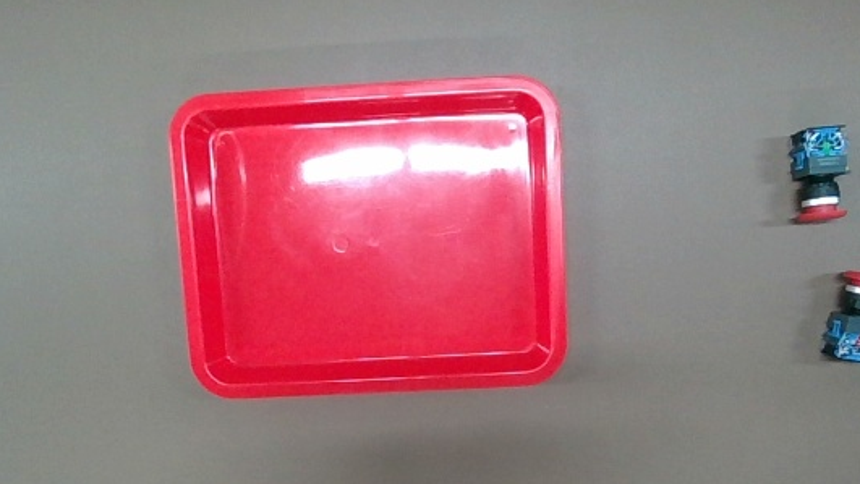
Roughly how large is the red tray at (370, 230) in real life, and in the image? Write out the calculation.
Actual size ≈ 33.0 cm
Edges: (180, 246), (560, 228)
Size in pixels = √((560 - 180)² + (246 - 228)²) = 380 px
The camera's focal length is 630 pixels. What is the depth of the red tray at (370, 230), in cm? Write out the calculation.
Depth = focal length × actual size / size in pixels = 630 × 33.0 / 380 = 54.7 cm
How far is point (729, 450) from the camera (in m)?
0.585
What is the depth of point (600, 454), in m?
0.587
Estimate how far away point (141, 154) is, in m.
0.564
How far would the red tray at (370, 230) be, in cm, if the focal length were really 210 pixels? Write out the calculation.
Depth = focal length × actual size / size in pixels = 210 × 33.0 / 380 = 18.2 cm
